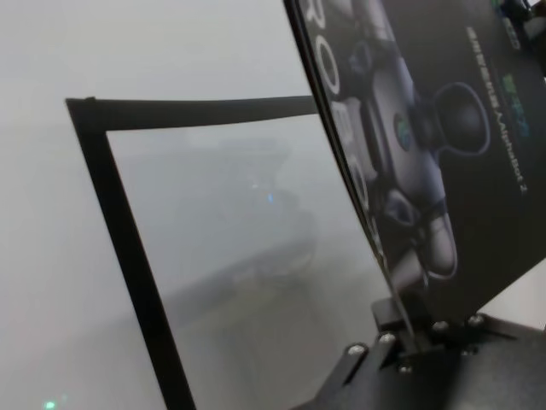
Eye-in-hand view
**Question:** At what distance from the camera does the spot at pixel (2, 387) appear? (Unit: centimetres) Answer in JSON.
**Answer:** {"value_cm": 26.9}

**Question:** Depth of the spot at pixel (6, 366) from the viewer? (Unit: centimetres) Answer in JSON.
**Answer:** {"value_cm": 27.3}

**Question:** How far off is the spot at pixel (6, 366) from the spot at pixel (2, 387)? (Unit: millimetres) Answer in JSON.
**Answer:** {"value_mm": 10}

